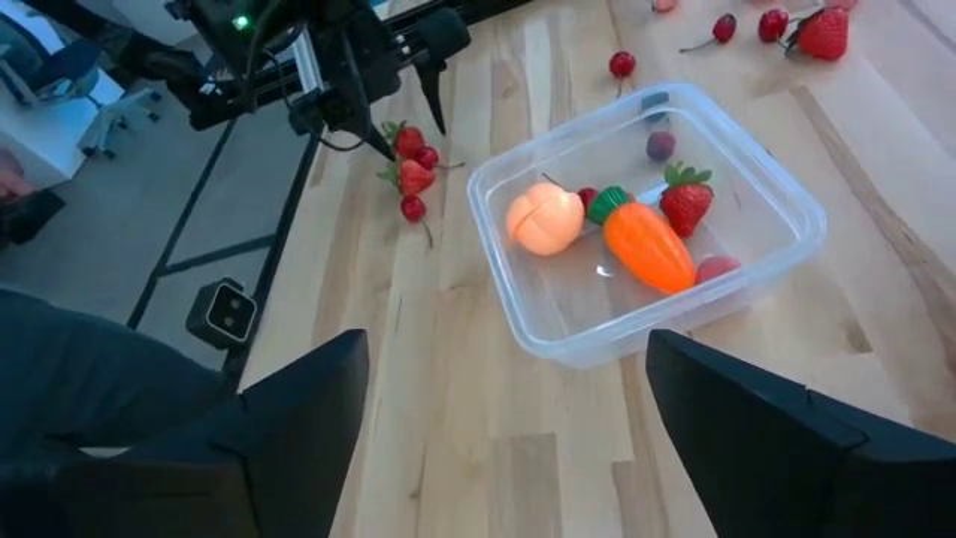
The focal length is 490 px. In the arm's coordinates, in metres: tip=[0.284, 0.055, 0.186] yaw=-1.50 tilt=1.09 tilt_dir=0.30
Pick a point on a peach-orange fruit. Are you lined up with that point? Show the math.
Peach-orange fruit: at (545, 217)
Where the gripper would land if lowered vertically: (643, 527)
Offset right in the image ~ -0.021 m
Offset up in the image ~ 0.186 m
Image right, in the arm's axes = (cos(yaw), sin(yaw)) = (cos(-1.50), sin(-1.50)) = (0.071, -0.997)
Image up, in the arm's axes = (-sin(yaw), cos(yaw)) = (0.997, 0.071)
Move = offset right * image right + offset up * image up = -0.021 * (0.071, -0.997) + 0.186 * (0.997, 0.071) = (0.184, 0.034) m
Goal = tip + move = (0.284, 0.055) + (0.184, 0.034) = (0.468, 0.089) m
Length of the move = sqrt(0.184**2 + 0.034**2) = 0.187 m
Lined up (within 0.02 m)? 0.187 >= 0.02, so no
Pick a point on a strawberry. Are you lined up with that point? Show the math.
Strawberry: at (686, 201)
Where the gripper would land if lowered vertically: (643, 527)
Offset right in the image ~ 0.069 m
Offset up in the image ~ 0.182 m
Image right, in the arm's axes = (cos(yaw), sin(yaw)) = (cos(-1.50), sin(-1.50)) = (0.071, -0.997)
Image up, in the arm's axes = (-sin(yaw), cos(yaw)) = (0.997, 0.071)
Move = offset right * image right + offset up * image up = 0.069 * (0.071, -0.997) + 0.182 * (0.997, 0.071) = (0.186, -0.056) m
Goal = tip + move = (0.284, 0.055) + (0.186, -0.056) = (0.470, -0.001) m
Length of the move = sqrt(0.186**2 + (-0.056)**2) = 0.194 m
Lined up (within 0.02 m)? 0.194 >= 0.02, so no
